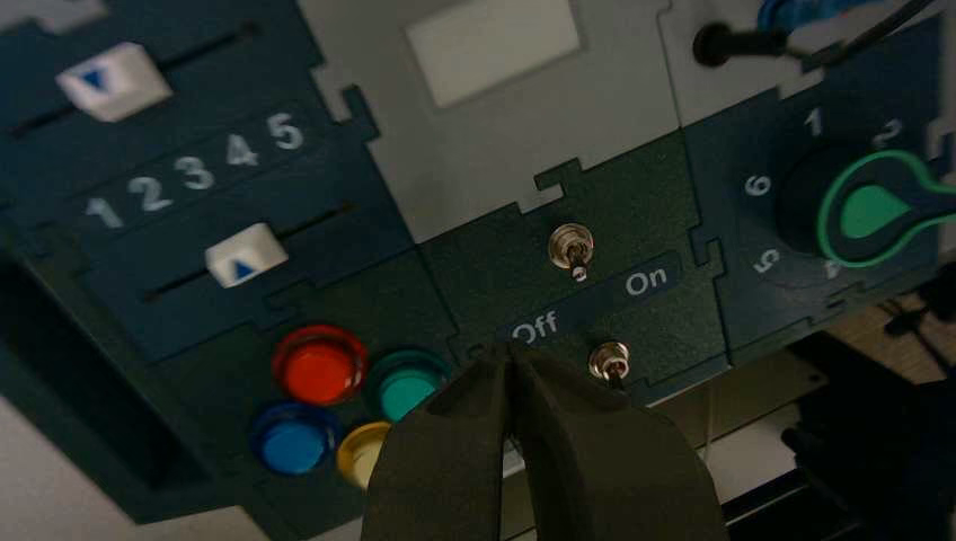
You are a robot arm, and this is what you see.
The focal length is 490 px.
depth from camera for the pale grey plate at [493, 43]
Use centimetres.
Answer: Roughly 14.7 centimetres.
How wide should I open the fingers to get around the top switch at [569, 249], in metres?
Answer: I'd say 0.015 metres.
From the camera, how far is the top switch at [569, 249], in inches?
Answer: Somewhere near 6.7 inches.
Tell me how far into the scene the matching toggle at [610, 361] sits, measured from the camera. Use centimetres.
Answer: The depth is 19.0 centimetres.
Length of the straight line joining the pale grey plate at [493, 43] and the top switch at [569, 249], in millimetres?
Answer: About 71 millimetres.
